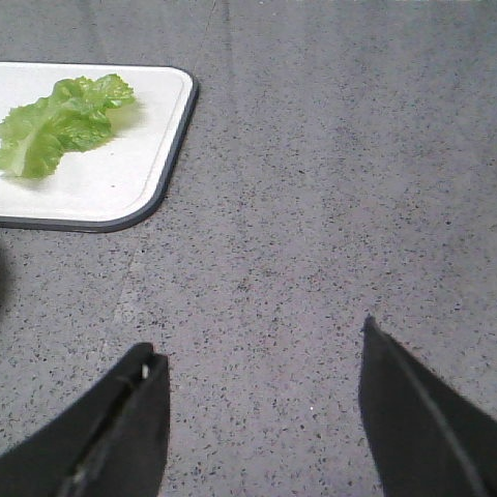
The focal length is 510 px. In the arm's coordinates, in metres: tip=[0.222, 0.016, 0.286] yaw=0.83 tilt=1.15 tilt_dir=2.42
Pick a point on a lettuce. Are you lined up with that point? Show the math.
Lettuce: pixel (58, 124)
Going straight down, the gripper lands: below the picture
Gap right in the picture ≈ -0.185 m
Gap up in the picture ≈ 0.339 m
Picture right, in the arm's axes = (cos(yaw), sin(yaw)) = (cos(0.83), sin(0.83)) = (0.675, 0.738)
Picture up, in the arm's axes = (-sin(yaw), cos(yaw)) = (-0.738, 0.675)
Move = gap right × picture right + gap up × picture up = -0.185 × (0.675, 0.738) + 0.339 × (-0.738, 0.675) = (-0.375, 0.092) m
Target = tip + move = (0.222, 0.016) + (-0.375, 0.092) = (-0.153, 0.108) m
Distance to move = √((-0.375)² + 0.092²) = 0.386 m
Lined up (within 0.02 m)? 0.386 ≥ 0.02, so no
